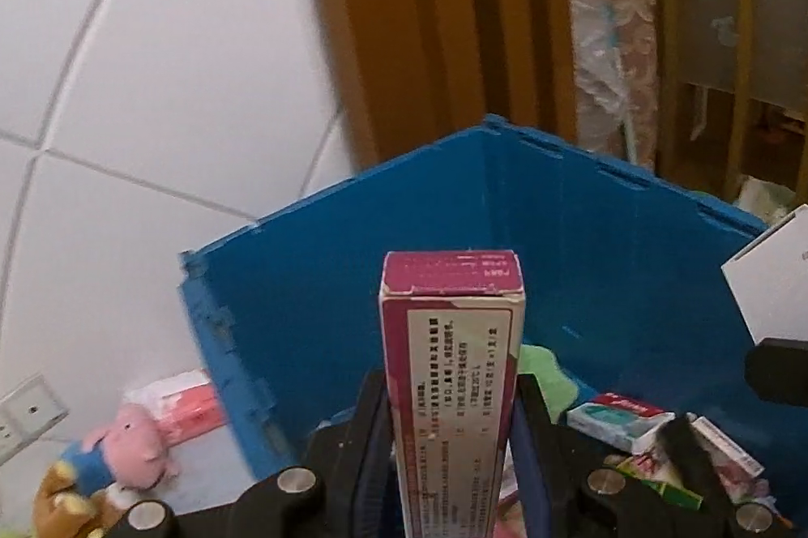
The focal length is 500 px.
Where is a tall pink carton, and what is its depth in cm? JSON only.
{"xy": [449, 306], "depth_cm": 9.9}
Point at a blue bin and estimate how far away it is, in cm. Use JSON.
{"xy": [620, 251], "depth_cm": 50.2}
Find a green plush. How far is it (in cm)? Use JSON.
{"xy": [557, 386], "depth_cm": 61.5}
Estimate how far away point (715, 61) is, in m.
1.14
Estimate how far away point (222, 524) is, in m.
0.07
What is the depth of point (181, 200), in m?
0.63
